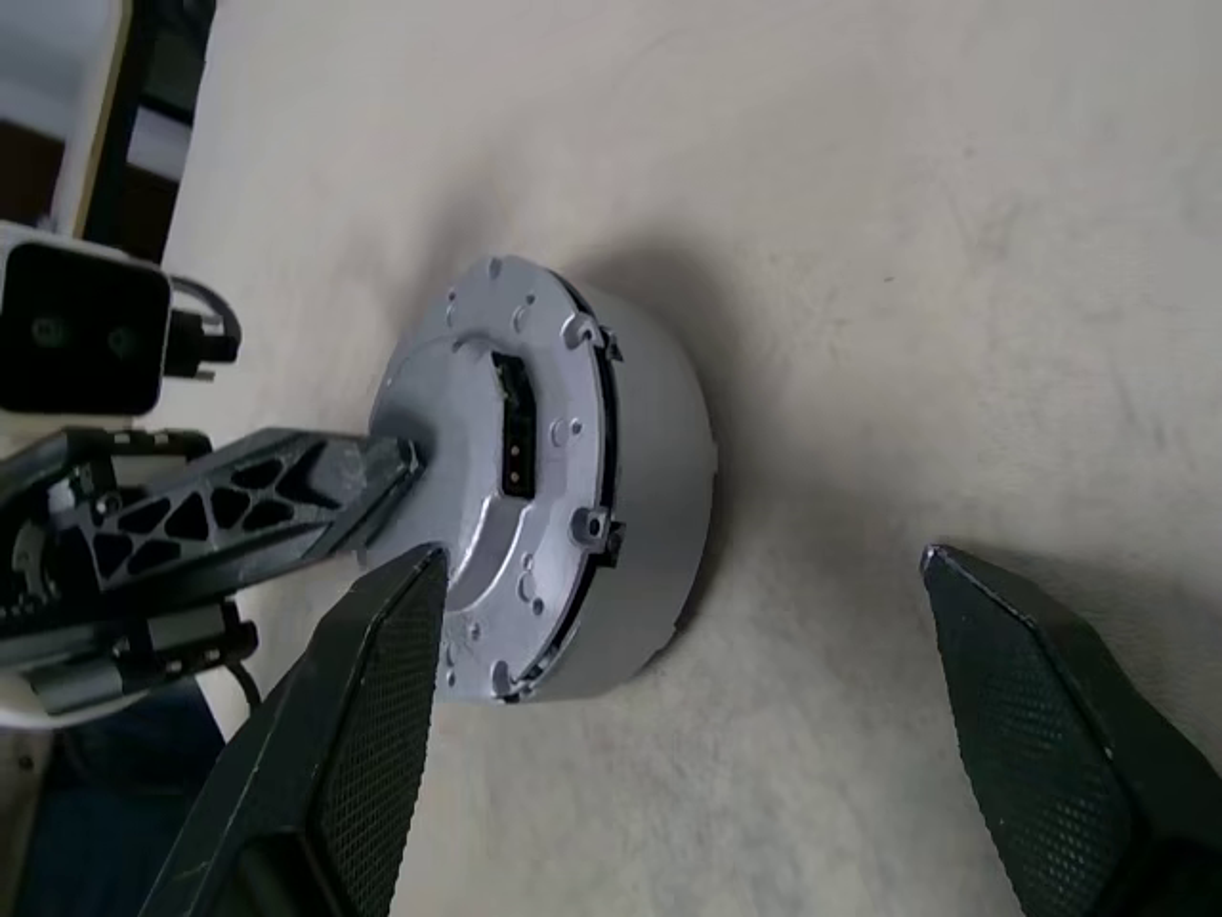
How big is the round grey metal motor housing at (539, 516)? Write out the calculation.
Actual span ≈ 7.3 cm
Edge pixels: (532, 699), (550, 271)
Span in pixels = √((550 - 532)² + (699 - 271)²) = 428 px
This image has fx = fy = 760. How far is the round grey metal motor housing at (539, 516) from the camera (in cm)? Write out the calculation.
Depth = focal length × actual span / span in pixels = 760 × 7.3 / 428 = 13.0 cm
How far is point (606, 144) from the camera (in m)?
0.186
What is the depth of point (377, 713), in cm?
7.2
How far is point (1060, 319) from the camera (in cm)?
10.0
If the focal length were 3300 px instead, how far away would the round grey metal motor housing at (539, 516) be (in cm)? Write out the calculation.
Depth = focal length × actual span / span in pixels = 3300 × 7.3 / 428 = 56.3 cm
